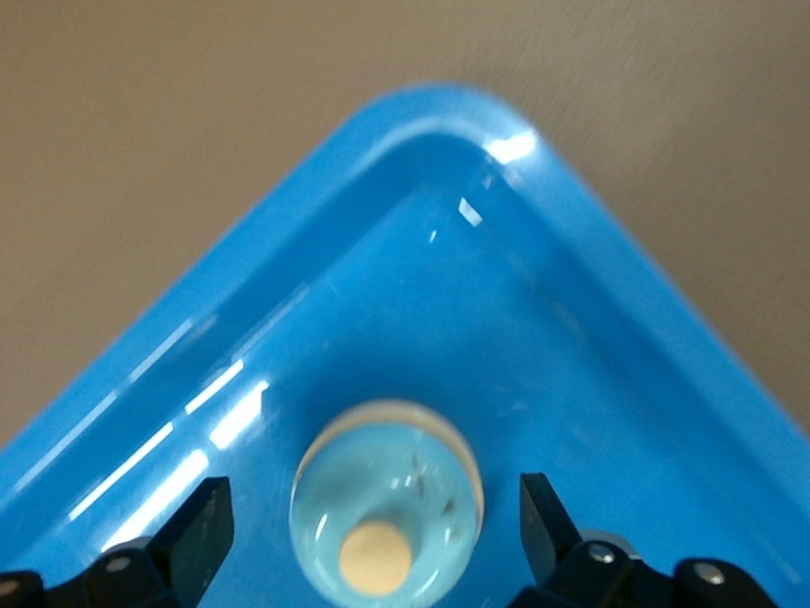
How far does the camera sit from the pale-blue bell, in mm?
139 millimeters
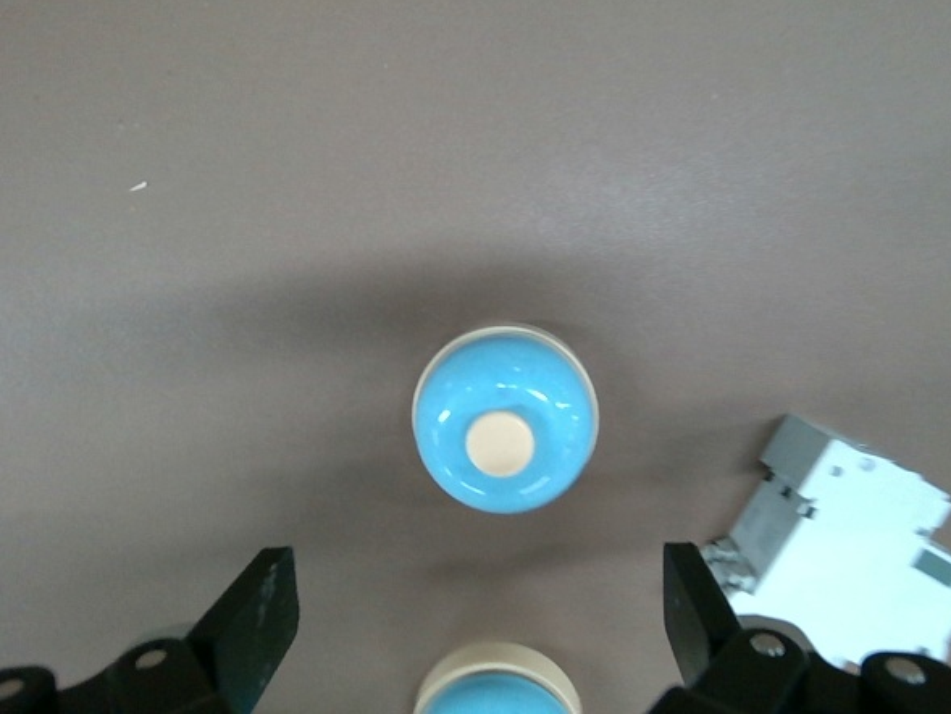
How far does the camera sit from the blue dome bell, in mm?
184 millimeters
